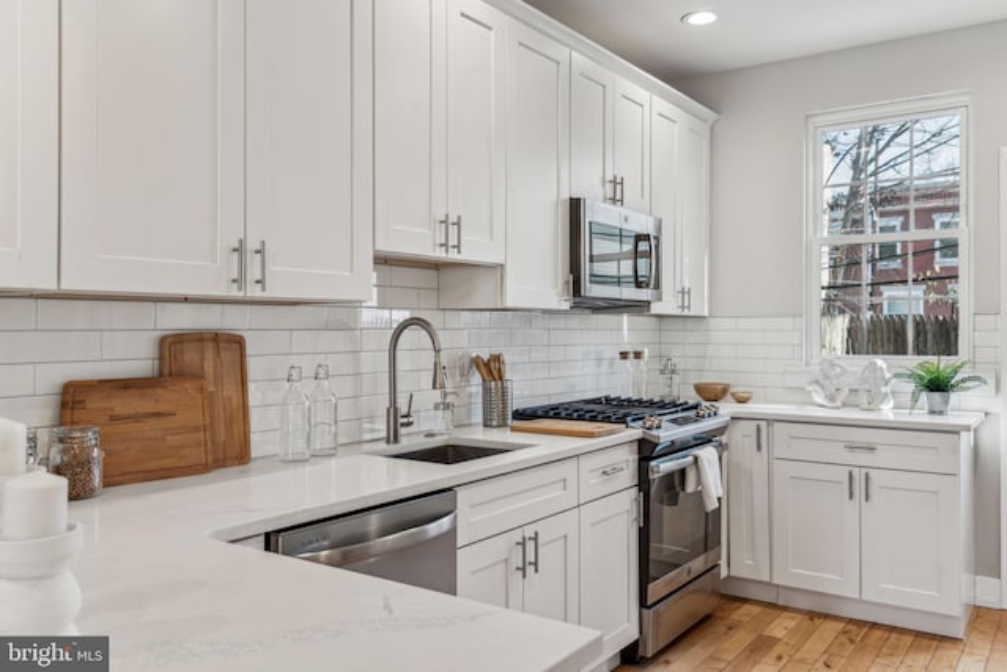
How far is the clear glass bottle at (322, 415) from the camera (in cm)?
247.5
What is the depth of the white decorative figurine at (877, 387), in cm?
388.9
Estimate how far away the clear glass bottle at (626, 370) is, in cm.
433.6
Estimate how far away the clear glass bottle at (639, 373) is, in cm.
432.8
